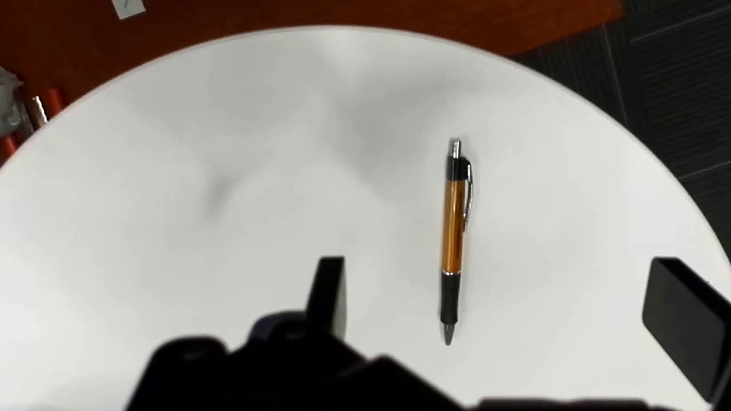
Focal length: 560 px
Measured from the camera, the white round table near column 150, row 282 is 14.9 inches away.
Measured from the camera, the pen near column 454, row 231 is 14.8 inches away.
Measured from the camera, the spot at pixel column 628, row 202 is 15.0 inches away.
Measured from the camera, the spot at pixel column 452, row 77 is 14.1 inches away.
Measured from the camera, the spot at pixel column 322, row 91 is 14.0 inches away.
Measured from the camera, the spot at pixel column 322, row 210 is 14.4 inches away.
